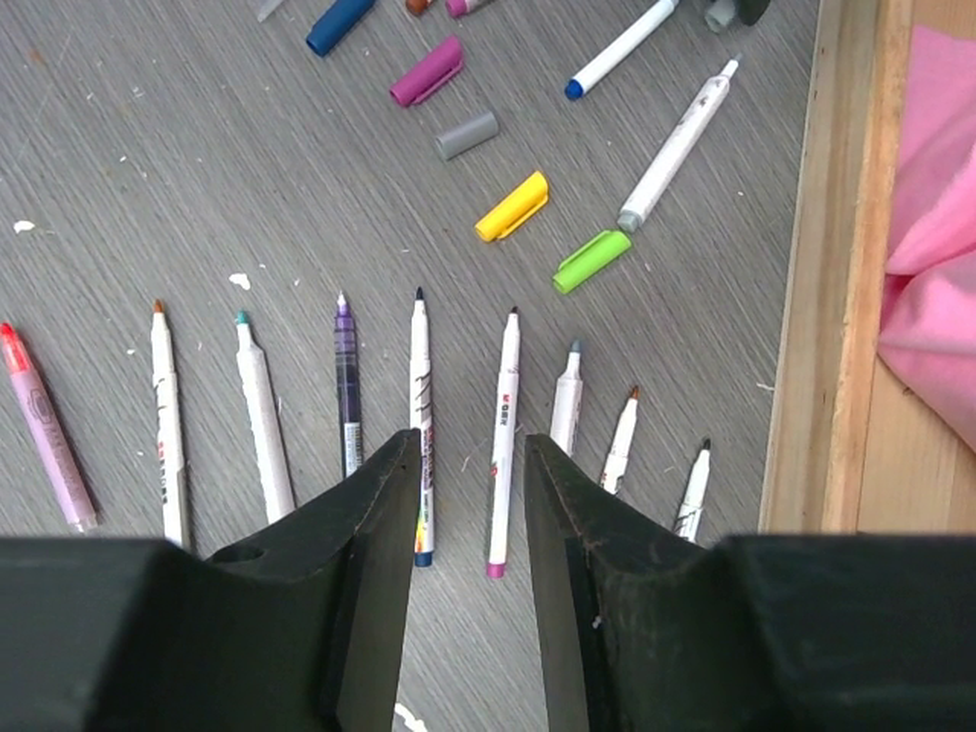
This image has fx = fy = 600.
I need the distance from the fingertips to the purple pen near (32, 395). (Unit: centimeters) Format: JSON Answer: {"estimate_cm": 24.2}
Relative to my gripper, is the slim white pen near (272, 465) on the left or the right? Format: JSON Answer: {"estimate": "left"}
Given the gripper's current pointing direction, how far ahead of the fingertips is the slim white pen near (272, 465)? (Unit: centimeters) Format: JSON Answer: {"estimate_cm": 6.6}
